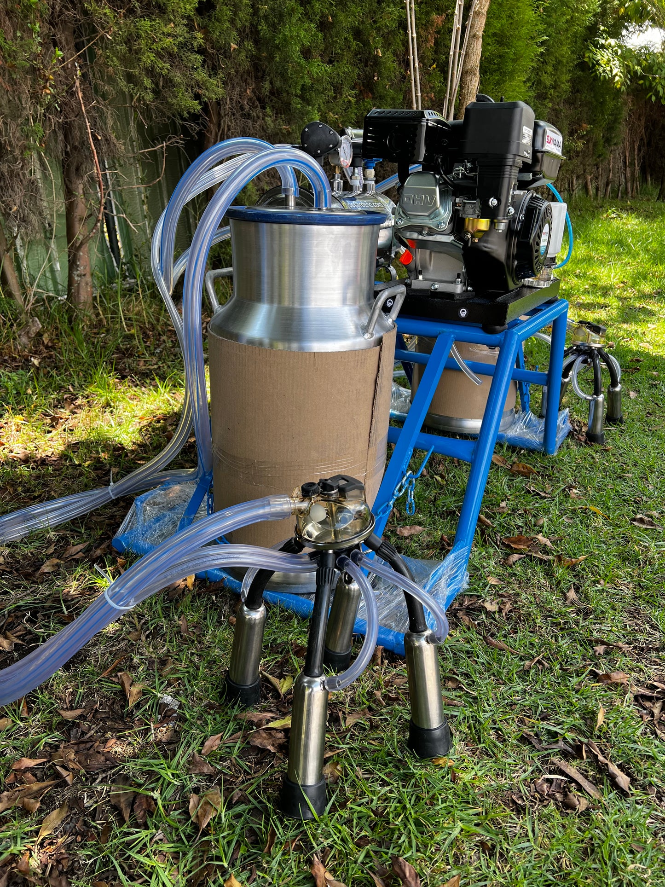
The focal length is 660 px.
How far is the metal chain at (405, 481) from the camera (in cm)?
201.0
